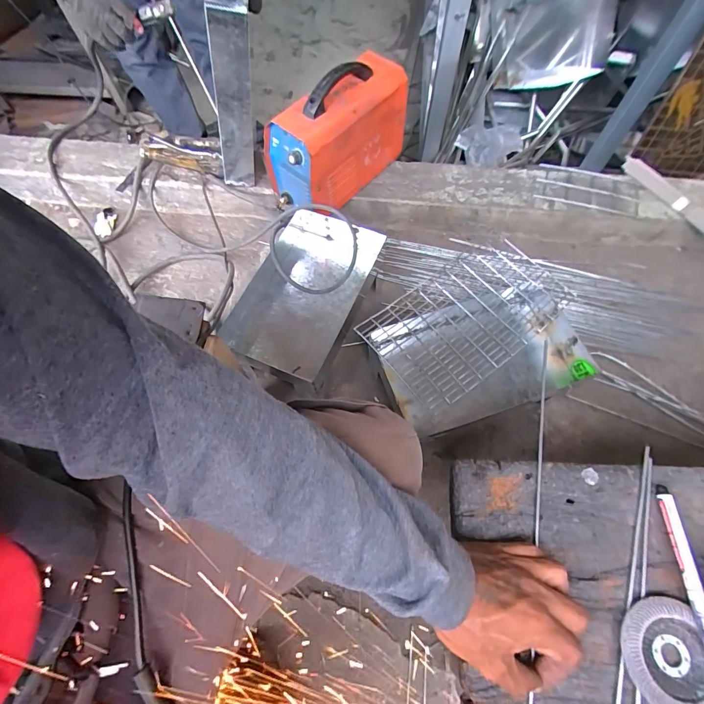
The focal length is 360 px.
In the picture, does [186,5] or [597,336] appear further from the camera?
[186,5]

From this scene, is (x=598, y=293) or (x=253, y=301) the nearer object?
(x=253, y=301)

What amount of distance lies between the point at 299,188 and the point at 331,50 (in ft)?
4.622

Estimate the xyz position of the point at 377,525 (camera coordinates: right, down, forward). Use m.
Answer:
(0.018, 0.119, 0.247)

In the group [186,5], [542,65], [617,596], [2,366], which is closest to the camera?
[2,366]

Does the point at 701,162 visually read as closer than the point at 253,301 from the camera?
No

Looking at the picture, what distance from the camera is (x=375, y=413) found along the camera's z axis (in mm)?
361

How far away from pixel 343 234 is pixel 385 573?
0.722 meters

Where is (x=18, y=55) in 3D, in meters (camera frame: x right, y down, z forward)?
(-1.425, -1.266, 1.541)

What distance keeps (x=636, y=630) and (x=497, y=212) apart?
84.5 centimetres

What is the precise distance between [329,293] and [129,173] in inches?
25.42

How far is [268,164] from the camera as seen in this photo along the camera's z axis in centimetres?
80.1

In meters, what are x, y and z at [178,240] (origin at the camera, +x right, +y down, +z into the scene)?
(-0.476, -0.307, 0.994)

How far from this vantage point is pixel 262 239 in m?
0.965

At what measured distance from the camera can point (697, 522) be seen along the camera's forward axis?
0.342 m

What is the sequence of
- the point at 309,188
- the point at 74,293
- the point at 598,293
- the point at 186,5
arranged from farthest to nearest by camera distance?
the point at 186,5
the point at 598,293
the point at 309,188
the point at 74,293

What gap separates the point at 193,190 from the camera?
93.8 cm

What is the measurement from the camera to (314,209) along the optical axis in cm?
79.8

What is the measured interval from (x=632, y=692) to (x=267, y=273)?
0.824 meters

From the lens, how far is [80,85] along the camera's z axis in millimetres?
1458

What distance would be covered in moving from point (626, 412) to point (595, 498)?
0.543m

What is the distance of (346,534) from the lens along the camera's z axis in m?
0.233

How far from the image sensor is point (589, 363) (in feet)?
2.156
